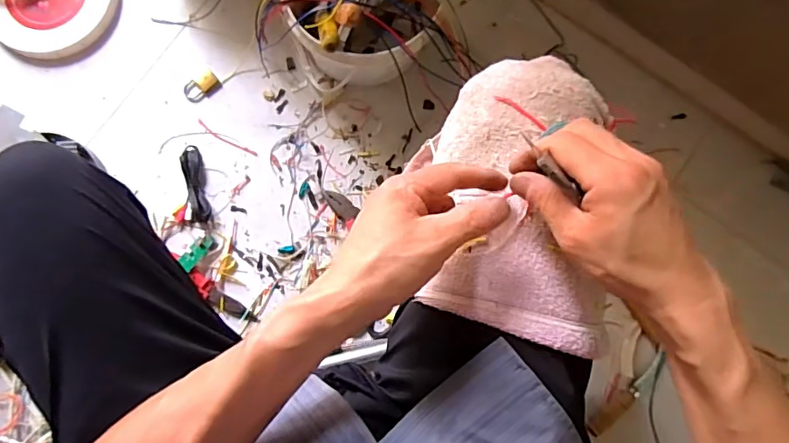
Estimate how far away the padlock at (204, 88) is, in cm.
84.5
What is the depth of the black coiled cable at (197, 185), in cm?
82.0
